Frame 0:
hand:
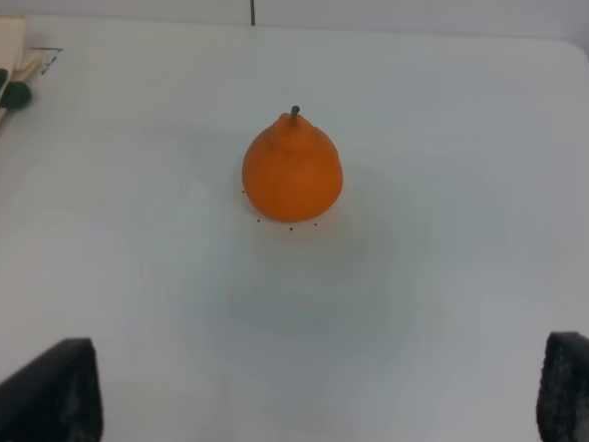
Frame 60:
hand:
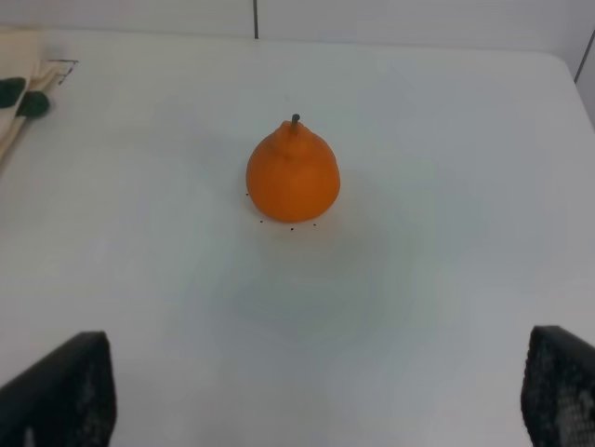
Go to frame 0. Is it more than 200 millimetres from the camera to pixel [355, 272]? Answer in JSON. {"answer": true}
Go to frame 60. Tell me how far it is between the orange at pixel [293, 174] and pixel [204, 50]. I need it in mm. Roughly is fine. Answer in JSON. {"answer_mm": 299}
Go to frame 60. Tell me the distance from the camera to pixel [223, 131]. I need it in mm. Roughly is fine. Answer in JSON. {"answer_mm": 567}
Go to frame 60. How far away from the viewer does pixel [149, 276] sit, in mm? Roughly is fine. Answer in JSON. {"answer_mm": 441}
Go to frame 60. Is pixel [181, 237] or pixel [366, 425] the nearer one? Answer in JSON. {"answer": "pixel [366, 425]"}
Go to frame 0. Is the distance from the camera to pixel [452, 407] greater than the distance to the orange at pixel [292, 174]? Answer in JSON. {"answer": false}
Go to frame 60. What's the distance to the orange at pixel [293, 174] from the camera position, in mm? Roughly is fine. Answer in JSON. {"answer_mm": 442}
